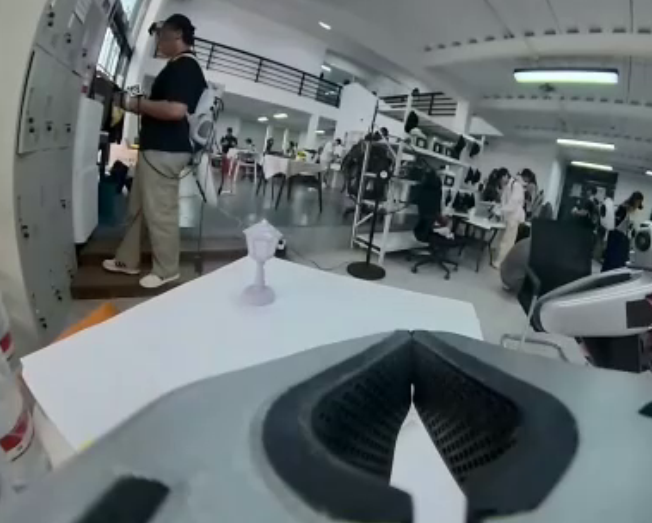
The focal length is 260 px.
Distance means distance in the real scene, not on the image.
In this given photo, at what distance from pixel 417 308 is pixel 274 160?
11.870 ft

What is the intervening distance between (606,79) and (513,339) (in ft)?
9.028

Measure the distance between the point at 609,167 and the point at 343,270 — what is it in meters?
5.127

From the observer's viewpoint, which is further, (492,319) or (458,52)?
(458,52)

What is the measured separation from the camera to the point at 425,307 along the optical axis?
26.92 inches

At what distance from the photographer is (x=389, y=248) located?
3109 millimetres

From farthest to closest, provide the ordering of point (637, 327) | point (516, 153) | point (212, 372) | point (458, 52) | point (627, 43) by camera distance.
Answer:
point (516, 153)
point (458, 52)
point (627, 43)
point (212, 372)
point (637, 327)

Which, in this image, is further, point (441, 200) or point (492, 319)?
point (441, 200)

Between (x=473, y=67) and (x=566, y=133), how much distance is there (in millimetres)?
2519

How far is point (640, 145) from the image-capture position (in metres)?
2.076

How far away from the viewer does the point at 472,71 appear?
267.7cm

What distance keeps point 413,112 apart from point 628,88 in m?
3.097

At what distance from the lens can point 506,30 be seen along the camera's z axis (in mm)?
1574

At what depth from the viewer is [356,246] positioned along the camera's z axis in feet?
11.085

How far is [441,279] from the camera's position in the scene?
2769 mm

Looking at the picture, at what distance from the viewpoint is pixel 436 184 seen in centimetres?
303.9

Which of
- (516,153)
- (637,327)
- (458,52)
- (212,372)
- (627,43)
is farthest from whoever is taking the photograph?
(516,153)

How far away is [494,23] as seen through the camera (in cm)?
155.5

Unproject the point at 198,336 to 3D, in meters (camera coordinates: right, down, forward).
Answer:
(-0.240, 0.143, 0.501)

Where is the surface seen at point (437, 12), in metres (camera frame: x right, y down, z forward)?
(0.995, -2.572, 1.743)

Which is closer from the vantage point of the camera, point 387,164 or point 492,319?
point 492,319

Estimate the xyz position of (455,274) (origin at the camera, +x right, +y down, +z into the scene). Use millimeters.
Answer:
(1540, 207, 2929)

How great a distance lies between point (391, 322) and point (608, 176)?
5508 mm
